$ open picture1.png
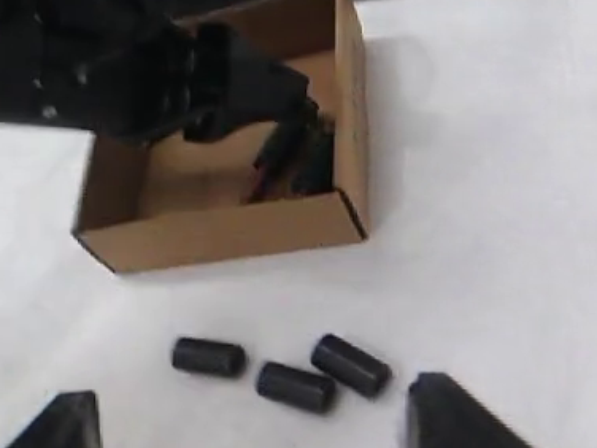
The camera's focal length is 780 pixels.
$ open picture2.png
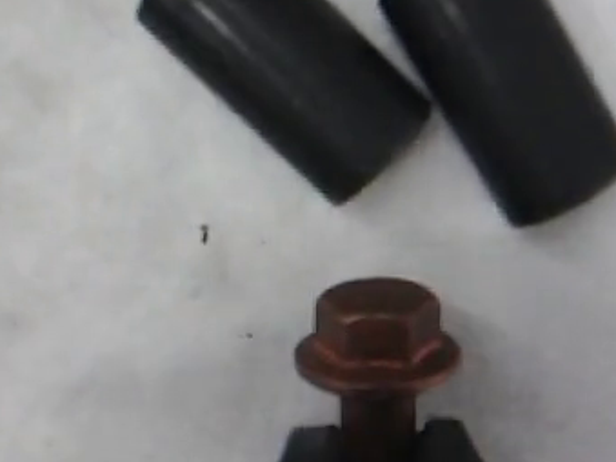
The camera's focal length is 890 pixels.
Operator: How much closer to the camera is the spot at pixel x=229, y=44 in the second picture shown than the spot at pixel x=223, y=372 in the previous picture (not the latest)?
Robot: 26.0cm
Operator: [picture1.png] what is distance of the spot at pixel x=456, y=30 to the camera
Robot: 45.8cm
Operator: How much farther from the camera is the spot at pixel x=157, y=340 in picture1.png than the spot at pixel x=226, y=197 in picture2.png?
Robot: 26.9cm
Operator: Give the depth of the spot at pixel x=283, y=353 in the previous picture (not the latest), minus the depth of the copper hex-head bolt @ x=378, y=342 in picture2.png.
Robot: 27.8cm
